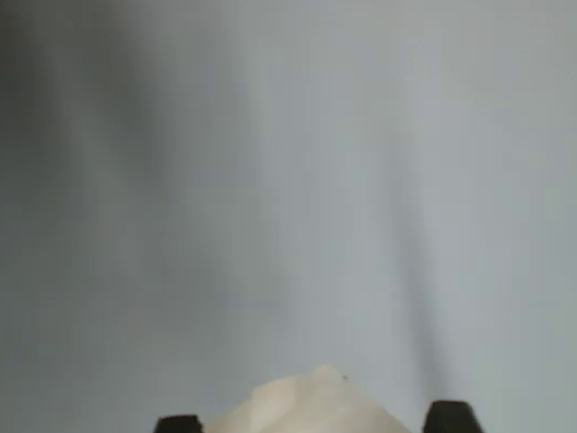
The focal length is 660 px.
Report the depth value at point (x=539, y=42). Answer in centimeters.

16.8cm.

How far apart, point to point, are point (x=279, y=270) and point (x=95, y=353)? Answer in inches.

2.1in.

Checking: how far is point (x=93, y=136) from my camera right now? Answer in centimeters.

15.5cm.

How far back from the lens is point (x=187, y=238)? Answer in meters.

0.171m.

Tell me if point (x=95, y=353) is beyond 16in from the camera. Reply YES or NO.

NO.

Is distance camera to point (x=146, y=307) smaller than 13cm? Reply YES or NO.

NO.

